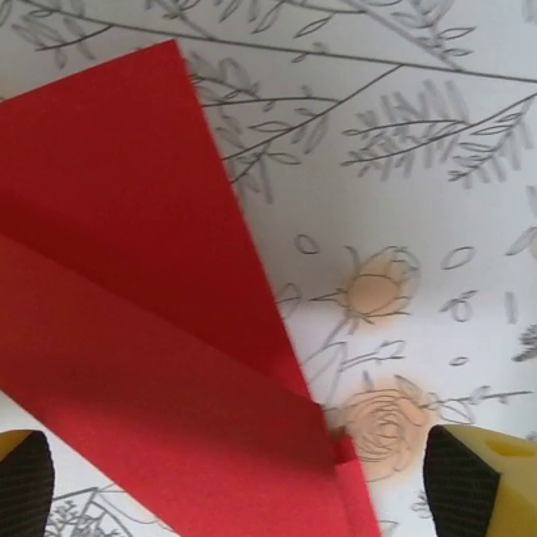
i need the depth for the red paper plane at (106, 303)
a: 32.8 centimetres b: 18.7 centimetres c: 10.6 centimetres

c

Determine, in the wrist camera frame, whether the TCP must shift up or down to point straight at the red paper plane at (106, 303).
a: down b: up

b

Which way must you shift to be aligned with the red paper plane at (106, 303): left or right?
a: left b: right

a

